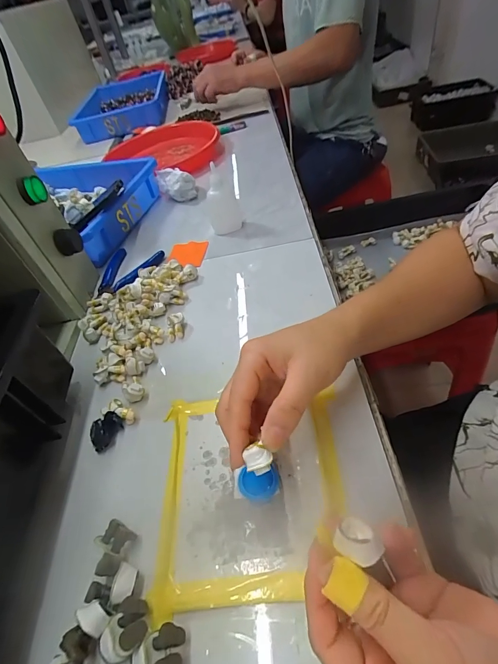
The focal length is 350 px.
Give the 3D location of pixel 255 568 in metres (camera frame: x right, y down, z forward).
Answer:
(0.004, 0.152, 0.222)

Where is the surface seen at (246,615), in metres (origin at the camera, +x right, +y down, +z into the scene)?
(-0.001, 0.172, 0.210)

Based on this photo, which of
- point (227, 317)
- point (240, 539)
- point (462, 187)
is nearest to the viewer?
point (240, 539)

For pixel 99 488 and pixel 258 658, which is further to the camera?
pixel 99 488

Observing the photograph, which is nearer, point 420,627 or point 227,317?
point 420,627

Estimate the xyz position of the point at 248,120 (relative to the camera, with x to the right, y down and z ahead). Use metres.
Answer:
(-0.001, -0.515, 0.844)

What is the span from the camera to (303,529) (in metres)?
0.235

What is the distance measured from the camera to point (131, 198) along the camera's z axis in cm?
57.5

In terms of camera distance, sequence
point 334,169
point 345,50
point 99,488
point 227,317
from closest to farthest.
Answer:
1. point 99,488
2. point 227,317
3. point 345,50
4. point 334,169

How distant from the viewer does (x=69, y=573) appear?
24.6cm

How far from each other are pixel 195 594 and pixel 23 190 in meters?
0.404

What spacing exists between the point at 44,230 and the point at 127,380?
0.680 feet

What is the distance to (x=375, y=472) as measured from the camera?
257 millimetres

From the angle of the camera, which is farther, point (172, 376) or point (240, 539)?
point (172, 376)

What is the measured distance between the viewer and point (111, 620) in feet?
0.688

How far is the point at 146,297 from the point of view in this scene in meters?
0.415

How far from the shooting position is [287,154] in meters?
0.680

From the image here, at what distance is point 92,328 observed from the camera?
15.97 inches

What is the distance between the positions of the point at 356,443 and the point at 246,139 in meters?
0.732

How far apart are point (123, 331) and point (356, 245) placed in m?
0.618

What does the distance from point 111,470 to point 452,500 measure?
0.287m

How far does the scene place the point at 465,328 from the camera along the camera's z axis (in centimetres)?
35.3

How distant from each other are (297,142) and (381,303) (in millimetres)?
984
